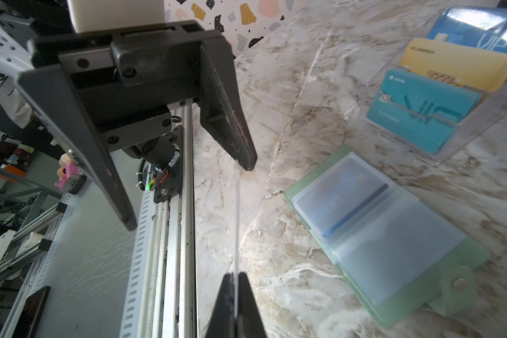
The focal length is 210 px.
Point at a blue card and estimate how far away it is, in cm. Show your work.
Location: (427, 96)
Edges: (380, 88), (454, 123)
Apparent size = √((454 - 380)² + (123 - 88)²) = 82 px
True size ≈ 8.4 cm
Depth = focal length · true size / apparent size = 210 · 8.4 / 82 = 21.5 cm
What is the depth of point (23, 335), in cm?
42.1
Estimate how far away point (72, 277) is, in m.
0.45
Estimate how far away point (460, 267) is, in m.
0.17
